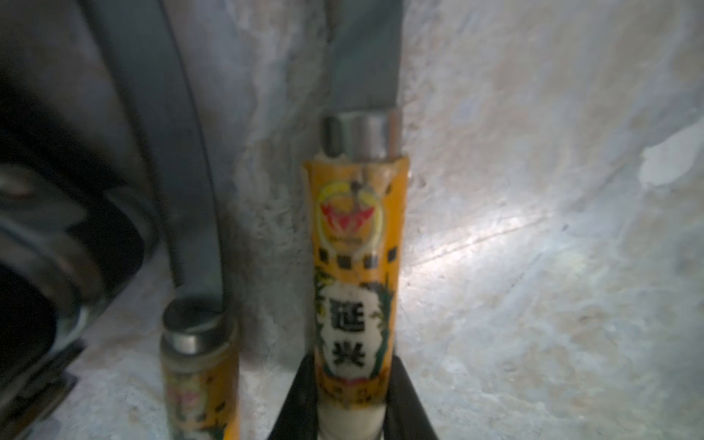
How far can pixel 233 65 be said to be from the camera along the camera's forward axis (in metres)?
0.06

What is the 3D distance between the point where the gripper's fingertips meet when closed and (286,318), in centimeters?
3.0

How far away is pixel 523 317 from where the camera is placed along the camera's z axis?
89 millimetres

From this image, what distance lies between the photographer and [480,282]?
3.26 inches

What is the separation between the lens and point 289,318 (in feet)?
0.28

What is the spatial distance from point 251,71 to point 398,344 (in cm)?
9.4

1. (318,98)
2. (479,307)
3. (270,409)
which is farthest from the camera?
(270,409)

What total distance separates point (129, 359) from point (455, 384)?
134 mm

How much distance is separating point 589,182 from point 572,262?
2.5 centimetres

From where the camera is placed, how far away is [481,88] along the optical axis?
0.06 metres

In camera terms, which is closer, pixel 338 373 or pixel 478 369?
pixel 338 373

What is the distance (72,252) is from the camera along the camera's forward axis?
41 mm

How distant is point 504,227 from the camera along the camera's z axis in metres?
0.07

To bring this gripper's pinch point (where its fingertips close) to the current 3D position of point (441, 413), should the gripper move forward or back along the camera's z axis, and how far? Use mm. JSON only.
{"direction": "forward", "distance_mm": 18}

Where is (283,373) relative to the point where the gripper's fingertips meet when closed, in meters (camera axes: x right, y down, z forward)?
(-0.026, 0.006, 0.005)

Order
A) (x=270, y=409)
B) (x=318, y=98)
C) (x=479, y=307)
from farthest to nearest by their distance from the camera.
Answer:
(x=270, y=409) → (x=479, y=307) → (x=318, y=98)

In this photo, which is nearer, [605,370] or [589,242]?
[589,242]

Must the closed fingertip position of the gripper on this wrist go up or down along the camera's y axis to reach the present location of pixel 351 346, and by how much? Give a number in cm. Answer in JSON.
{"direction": "up", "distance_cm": 2.4}

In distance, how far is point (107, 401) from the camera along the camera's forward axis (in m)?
0.11

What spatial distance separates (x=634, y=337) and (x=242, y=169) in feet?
0.49

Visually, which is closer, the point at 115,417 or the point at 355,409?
the point at 355,409

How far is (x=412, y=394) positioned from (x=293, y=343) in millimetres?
47

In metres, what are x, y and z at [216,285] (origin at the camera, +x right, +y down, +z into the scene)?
(-0.036, 0.016, 0.067)

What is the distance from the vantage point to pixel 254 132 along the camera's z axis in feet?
0.20

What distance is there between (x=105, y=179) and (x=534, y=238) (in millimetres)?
121

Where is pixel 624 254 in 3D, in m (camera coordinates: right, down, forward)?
(0.088, 0.009, 0.078)

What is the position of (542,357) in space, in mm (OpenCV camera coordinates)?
(78, 50, 98)
